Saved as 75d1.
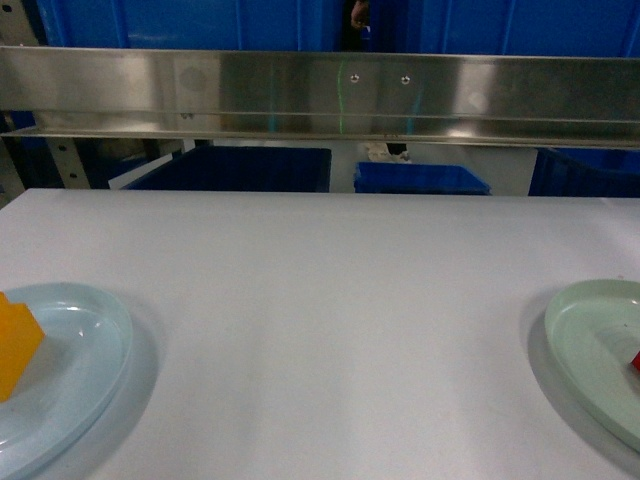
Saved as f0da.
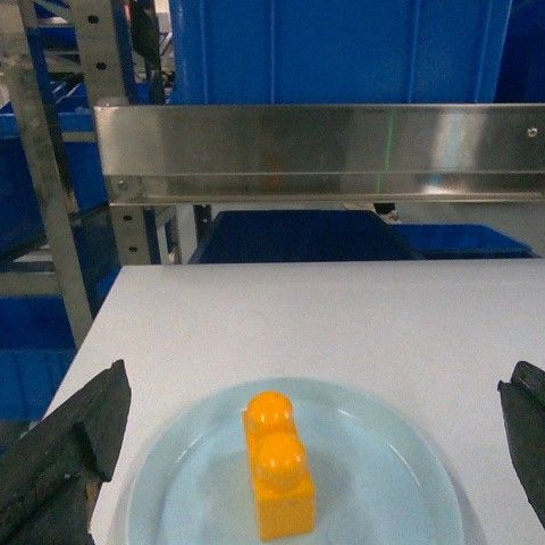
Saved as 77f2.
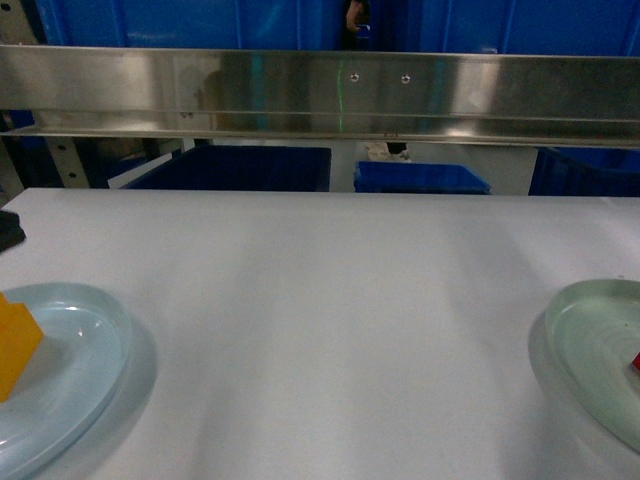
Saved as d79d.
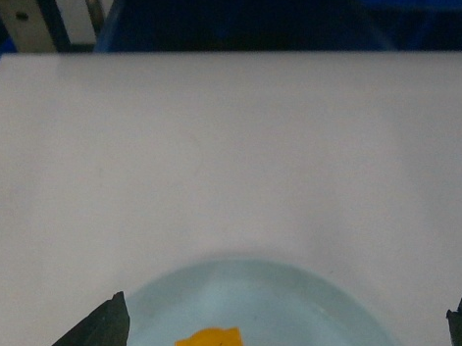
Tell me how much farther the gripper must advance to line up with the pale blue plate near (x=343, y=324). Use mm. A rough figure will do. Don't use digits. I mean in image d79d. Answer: eighty-nine millimetres
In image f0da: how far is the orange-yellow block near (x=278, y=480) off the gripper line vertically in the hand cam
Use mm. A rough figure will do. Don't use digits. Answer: down by one hundred thirty-two millimetres
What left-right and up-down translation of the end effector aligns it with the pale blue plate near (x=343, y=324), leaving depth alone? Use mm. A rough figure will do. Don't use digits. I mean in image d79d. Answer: right by forty-two millimetres and down by ninety millimetres
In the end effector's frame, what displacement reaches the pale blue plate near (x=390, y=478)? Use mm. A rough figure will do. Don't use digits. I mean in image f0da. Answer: right by sixty-two millimetres, down by one hundred seventy-five millimetres and forward by one hundred six millimetres
